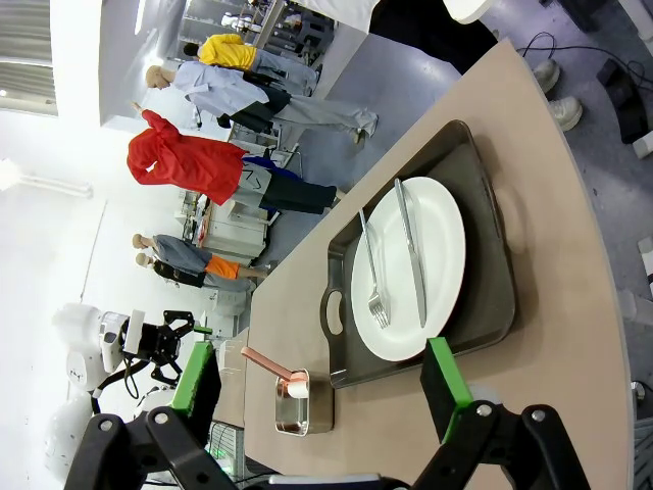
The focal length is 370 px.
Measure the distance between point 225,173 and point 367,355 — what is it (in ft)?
7.358

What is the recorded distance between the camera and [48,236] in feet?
13.665

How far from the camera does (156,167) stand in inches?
91.22

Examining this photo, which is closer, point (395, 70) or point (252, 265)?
point (395, 70)

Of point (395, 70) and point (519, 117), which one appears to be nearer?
point (519, 117)

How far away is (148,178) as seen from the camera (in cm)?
233.5

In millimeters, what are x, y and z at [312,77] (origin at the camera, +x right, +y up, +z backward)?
(-173, 2027, -3992)

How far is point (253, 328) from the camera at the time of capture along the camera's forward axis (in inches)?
49.44

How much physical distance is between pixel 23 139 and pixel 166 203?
98.62 inches

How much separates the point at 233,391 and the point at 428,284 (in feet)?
6.835

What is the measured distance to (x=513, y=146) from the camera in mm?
379

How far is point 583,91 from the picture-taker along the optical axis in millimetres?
1046

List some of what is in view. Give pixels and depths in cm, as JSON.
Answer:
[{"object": "plate", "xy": [434, 246], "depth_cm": 46.2}]

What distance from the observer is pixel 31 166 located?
13.152ft

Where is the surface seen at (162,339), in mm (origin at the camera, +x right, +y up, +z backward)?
(-311, -166, -640)

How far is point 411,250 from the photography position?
49.2 cm

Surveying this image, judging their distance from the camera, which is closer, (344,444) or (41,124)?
(344,444)

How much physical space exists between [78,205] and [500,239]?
5.777 meters
